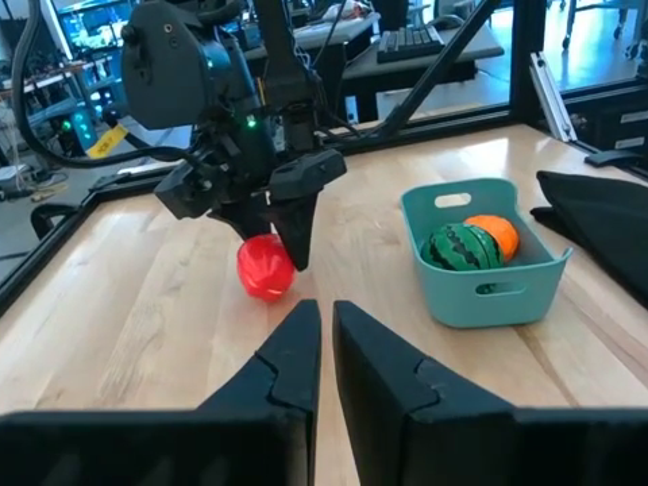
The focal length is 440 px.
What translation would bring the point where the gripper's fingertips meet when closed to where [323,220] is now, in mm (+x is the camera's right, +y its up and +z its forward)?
(-3, 47, 425)

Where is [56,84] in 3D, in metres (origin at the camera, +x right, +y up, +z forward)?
(-2.611, 1.548, 4.042)

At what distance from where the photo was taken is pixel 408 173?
0.618 meters

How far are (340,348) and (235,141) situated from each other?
29.0cm

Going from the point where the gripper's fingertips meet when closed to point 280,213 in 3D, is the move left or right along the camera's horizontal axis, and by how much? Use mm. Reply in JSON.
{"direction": "left", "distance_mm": 38}

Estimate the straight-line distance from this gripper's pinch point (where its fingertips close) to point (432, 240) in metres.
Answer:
0.258

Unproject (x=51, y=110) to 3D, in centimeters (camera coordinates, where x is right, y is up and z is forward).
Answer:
(-254.9, 124.8, 388.4)

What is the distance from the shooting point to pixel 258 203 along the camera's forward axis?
40.4cm

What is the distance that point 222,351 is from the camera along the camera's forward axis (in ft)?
1.162

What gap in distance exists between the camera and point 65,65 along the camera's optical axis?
3960 millimetres

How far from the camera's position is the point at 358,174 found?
64.4cm

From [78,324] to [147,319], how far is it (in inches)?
3.02

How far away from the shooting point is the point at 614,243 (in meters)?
0.377

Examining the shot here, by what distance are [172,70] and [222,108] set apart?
5.9 cm

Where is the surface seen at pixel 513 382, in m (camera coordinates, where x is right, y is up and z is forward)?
(0.120, -0.089, 0.288)

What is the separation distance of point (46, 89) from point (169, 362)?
4.706 meters

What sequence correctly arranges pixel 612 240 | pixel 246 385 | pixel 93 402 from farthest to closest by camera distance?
pixel 612 240 → pixel 93 402 → pixel 246 385

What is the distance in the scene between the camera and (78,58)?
13.311 ft

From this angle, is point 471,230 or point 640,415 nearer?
point 640,415

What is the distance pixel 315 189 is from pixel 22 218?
365.4 cm

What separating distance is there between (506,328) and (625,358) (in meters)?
0.071

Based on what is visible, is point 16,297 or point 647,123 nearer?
point 16,297

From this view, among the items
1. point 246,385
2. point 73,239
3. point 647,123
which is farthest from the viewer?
point 647,123

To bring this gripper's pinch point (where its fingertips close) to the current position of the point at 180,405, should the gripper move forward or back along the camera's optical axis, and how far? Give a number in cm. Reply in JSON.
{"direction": "forward", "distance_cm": 20.0}

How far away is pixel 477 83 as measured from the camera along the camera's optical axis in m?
0.951

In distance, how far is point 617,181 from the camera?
1.506 ft

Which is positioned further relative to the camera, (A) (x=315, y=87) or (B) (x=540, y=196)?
(B) (x=540, y=196)
